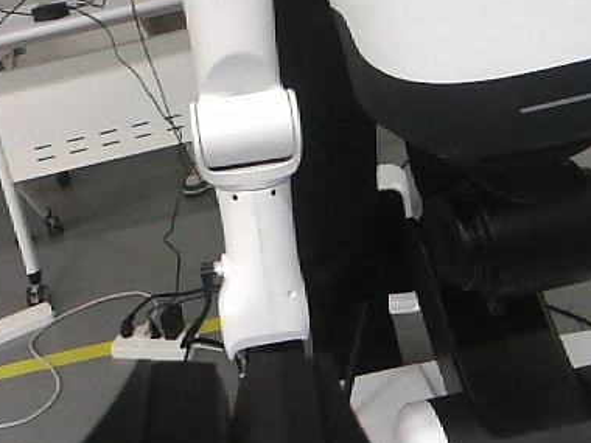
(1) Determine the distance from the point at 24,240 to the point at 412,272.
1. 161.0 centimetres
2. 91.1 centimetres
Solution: 1. 161.0 centimetres
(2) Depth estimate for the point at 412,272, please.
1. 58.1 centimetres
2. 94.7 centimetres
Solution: 2. 94.7 centimetres
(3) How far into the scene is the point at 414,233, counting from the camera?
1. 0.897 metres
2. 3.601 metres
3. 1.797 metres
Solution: 1. 0.897 metres
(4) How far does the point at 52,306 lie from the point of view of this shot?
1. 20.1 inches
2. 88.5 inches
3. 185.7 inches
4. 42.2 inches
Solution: 2. 88.5 inches
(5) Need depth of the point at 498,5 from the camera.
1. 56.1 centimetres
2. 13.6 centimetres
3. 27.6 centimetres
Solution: 1. 56.1 centimetres
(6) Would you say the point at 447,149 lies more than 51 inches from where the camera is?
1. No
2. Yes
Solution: 1. No
